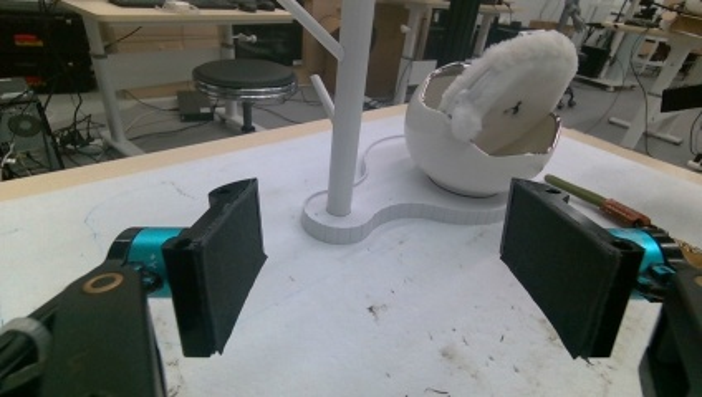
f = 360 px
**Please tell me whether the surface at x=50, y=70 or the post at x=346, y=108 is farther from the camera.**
the surface at x=50, y=70

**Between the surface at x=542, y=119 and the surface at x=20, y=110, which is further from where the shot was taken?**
the surface at x=20, y=110

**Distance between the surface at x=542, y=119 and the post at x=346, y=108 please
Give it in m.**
0.20 m

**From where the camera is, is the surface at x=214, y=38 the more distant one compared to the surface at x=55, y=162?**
yep

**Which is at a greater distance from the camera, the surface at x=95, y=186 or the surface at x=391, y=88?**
the surface at x=391, y=88

